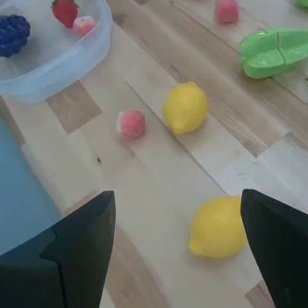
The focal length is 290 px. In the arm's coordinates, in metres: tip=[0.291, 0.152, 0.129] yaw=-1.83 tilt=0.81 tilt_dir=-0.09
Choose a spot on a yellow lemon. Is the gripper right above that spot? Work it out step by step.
Yellow lemon: at (219, 225)
Spot straight below the gripper: (193, 241)
Gap right in the picture ≈ 0.020 m
Gap up in the picture ≈ 0.011 m
Picture right, in the arm's axes = (cos(yaw), sin(yaw)) = (cos(-1.83), sin(-1.83)) = (-0.256, -0.967)
Picture up, in the arm's axes = (-sin(yaw), cos(yaw)) = (0.967, -0.256)
Move = gap right × picture right + gap up × picture up = 0.020 × (-0.256, -0.967) + 0.011 × (0.967, -0.256) = (0.006, -0.022) m
Goal = tip + move = (0.291, 0.152) + (0.006, -0.022) = (0.297, 0.130) m
Length of the move = √(0.006² + (-0.022)²) = 0.023 m
Lined up (within 0.02 m)? 0.023 ≥ 0.02, so no
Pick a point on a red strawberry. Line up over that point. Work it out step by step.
Red strawberry: at (65, 10)
Spot straight below the gripper: (193, 241)
Gap right in the picture ≈ -0.148 m
Gap up in the picture ≈ 0.291 m
Picture right, in the arm's axes = (cos(yaw), sin(yaw)) = (cos(-1.83), sin(-1.83)) = (-0.256, -0.967)
Picture up, in the arm's axes = (-sin(yaw), cos(yaw)) = (0.967, -0.256)
Move = gap right × picture right + gap up × picture up = -0.148 × (-0.256, -0.967) + 0.291 × (0.967, -0.256) = (0.319, 0.069) m
Goal = tip + move = (0.291, 0.152) + (0.319, 0.069) = (0.610, 0.221) m
Length of the move = √(0.319² + 0.069²) = 0.326 m
Lined up already (within 0.02 m)? 0.326 ≥ 0.02, so no
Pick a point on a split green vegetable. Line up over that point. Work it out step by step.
Split green vegetable: at (276, 52)
Spot straight below the gripper: (193, 241)
Gap right in the picture ≈ 0.090 m
Gap up in the picture ≈ 0.175 m
Picture right, in the arm's axes = (cos(yaw), sin(yaw)) = (cos(-1.83), sin(-1.83)) = (-0.256, -0.967)
Picture up, in the arm's axes = (-sin(yaw), cos(yaw)) = (0.967, -0.256)
Move = gap right × picture right + gap up × picture up = 0.090 × (-0.256, -0.967) + 0.175 × (0.967, -0.256) = (0.146, -0.132) m
Goal = tip + move = (0.291, 0.152) + (0.146, -0.132) = (0.437, 0.020) m
Length of the move = √(0.146² + (-0.132)²) = 0.197 m
Lined up already (within 0.02 m)? 0.197 ≥ 0.02, so no
